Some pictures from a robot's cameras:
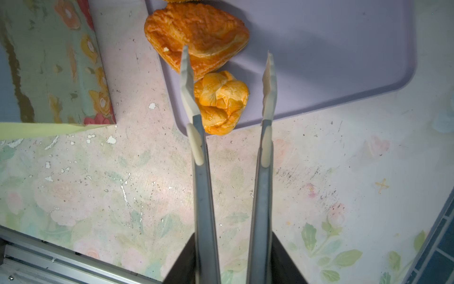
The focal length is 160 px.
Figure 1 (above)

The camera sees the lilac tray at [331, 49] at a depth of 25.0 centimeters.
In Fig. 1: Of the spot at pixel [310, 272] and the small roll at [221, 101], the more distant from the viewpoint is the spot at pixel [310, 272].
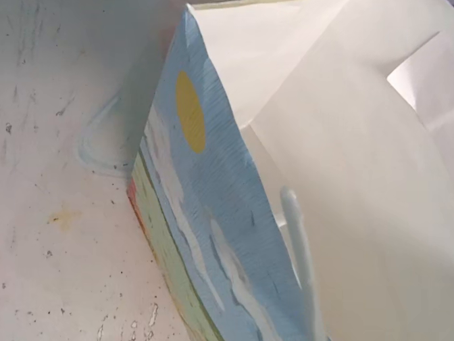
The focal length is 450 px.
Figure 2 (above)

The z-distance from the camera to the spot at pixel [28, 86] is 41.4 centimeters.
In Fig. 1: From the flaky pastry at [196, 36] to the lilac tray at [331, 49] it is 20.7 centimeters.
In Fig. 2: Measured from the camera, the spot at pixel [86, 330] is 37.8 centimeters away.
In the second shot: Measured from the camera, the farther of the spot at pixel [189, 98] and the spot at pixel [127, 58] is the spot at pixel [127, 58].
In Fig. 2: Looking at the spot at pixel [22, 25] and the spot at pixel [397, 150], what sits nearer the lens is the spot at pixel [397, 150].
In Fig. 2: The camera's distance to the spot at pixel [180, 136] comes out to 20.3 centimeters.
